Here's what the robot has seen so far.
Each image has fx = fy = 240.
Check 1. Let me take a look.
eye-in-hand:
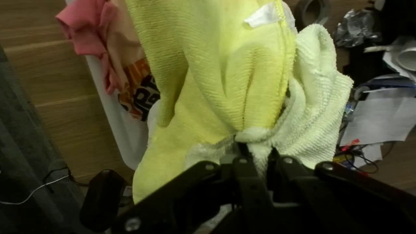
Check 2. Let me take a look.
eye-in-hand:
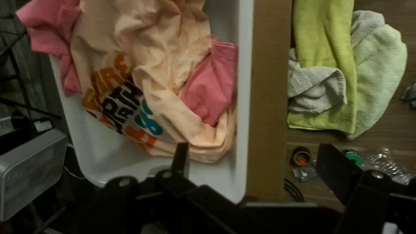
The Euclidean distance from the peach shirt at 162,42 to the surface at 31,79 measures 199.2cm.
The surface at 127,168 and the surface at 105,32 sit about 23.5cm from each other.
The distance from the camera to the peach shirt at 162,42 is 33.9cm.
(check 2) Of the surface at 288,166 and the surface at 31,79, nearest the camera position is the surface at 288,166.
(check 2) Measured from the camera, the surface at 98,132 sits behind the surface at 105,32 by 8.5cm.
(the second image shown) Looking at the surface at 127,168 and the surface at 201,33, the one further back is the surface at 127,168.
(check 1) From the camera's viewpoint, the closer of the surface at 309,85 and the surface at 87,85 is the surface at 309,85.
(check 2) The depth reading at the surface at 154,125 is 38.5cm.
